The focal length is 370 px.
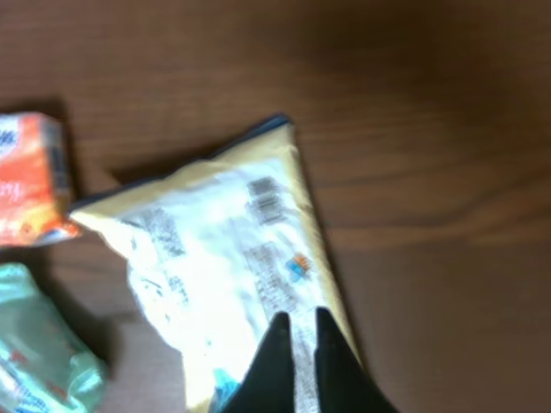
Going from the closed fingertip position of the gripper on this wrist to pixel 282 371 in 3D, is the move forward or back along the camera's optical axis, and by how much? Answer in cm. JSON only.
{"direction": "back", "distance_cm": 2.9}

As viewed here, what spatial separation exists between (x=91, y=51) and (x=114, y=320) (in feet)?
0.58

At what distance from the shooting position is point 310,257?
237 mm

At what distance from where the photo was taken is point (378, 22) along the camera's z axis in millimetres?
237

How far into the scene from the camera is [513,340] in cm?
25.1

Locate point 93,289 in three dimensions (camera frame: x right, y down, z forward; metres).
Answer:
(-0.120, 0.055, 0.251)

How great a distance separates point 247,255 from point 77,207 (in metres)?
0.10

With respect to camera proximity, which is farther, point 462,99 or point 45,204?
point 462,99

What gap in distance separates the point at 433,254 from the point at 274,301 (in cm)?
11.1

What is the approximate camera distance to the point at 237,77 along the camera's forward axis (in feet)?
0.79

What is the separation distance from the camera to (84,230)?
0.25 meters

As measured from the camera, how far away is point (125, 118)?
0.796ft

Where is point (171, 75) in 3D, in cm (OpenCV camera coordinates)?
(-6.6, -8.4, 24.1)

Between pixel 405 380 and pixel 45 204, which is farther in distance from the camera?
pixel 405 380

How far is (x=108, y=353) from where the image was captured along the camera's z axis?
0.832 ft

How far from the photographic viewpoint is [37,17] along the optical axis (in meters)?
0.24

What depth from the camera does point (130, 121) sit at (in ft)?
0.80

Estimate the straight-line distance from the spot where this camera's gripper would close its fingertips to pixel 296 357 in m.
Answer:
0.16

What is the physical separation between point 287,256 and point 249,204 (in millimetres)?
40

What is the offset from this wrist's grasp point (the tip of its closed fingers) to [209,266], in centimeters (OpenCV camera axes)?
(-4.3, 0.1, 12.9)

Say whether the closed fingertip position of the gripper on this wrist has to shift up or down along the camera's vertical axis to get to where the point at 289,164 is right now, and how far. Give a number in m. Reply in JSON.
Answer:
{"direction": "up", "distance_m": 0.061}

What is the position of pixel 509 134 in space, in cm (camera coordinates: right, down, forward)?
(15.7, -4.8, 24.1)

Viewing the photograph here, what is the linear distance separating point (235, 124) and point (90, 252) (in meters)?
0.13

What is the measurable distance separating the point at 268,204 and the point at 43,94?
0.526ft

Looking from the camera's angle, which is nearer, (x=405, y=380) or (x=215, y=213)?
(x=215, y=213)
